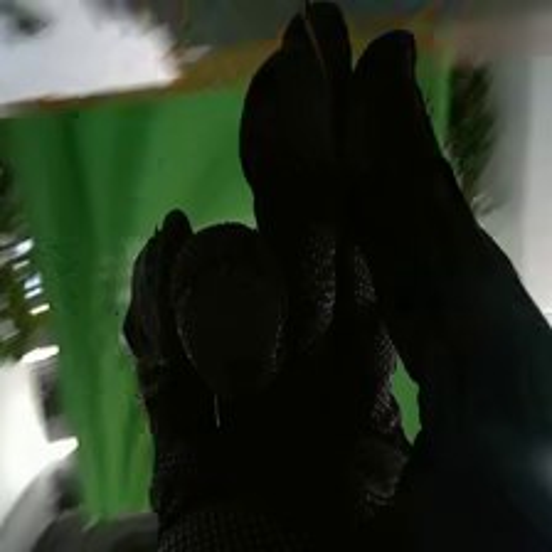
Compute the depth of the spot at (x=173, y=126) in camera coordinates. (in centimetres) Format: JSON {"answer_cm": 124.0}
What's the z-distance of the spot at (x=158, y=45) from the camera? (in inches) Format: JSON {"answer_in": 10.5}
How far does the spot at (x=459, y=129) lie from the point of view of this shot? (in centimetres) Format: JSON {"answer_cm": 242.7}
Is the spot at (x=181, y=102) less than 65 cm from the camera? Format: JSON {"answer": false}
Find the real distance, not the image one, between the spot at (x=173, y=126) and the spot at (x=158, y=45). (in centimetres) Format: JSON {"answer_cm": 106.3}
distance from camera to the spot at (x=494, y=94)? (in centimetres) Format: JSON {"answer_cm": 234.6}
